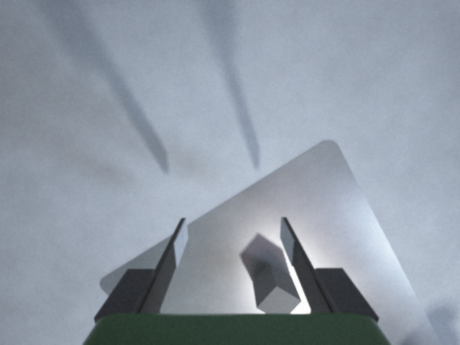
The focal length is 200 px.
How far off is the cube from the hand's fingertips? about 0.078m
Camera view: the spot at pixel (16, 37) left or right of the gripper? left
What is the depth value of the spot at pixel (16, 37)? about 0.153m
